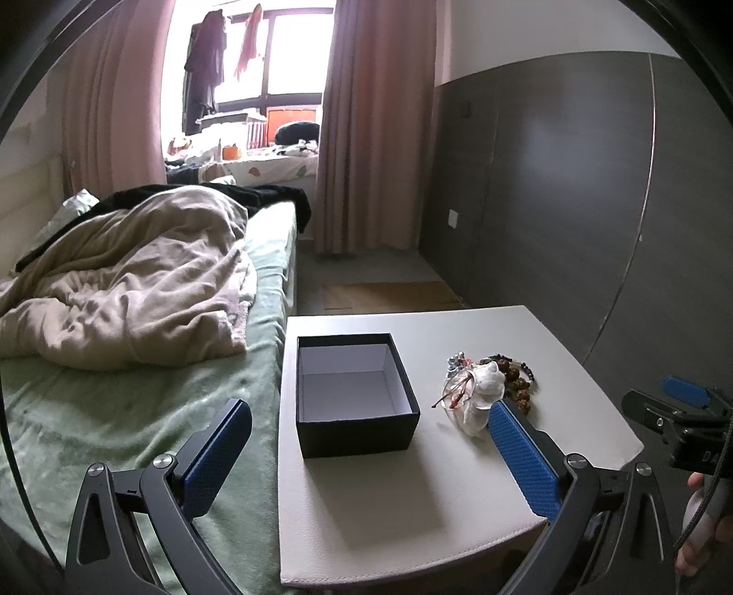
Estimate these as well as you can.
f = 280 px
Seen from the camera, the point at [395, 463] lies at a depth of 0.24 m.
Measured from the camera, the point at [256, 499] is 0.19 m away.
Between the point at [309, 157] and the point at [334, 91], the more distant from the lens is the point at [309, 157].
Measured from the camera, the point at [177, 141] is 1.62 m away.
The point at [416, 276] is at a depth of 1.58 m.
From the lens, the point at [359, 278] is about 1.52 m away.
